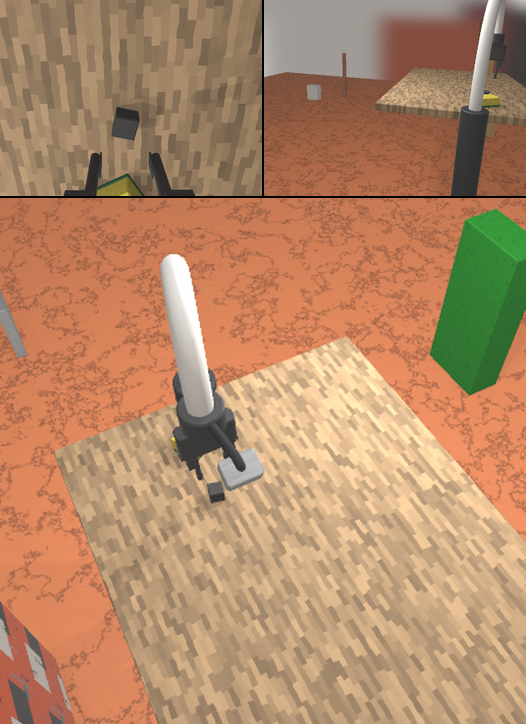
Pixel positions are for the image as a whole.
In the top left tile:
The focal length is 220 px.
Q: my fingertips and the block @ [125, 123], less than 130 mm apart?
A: yes
